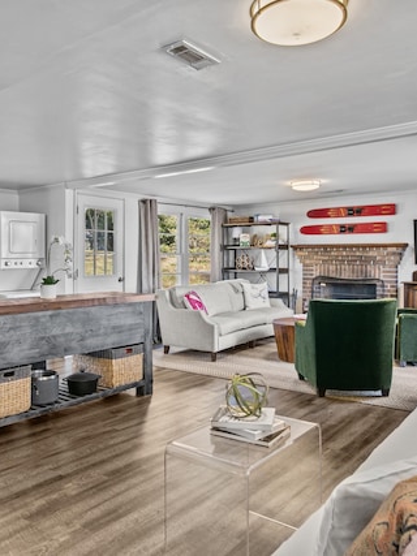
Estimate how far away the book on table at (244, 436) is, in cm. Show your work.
Opposite edges: (210, 433), (289, 426)
Physical size: about 36.2 cm
Apparent size = sqrt((289 - 210)^2 + (433 - 426)^2) = 79 px
Focal length: about 510 px
Depth = focal length * physical size / apparent size = 510 * 36.2 / 79 = 233.7 cm
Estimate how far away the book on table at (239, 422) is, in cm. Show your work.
Opposite edges: (212, 417), (275, 420)
Physical size: about 29.0 cm
Apparent size = sqrt((275 - 212)^2 + (420 - 417)^2) = 63 px
Depth = focal length * physical size / apparent size = 510 * 29.0 / 63 = 234.8 cm
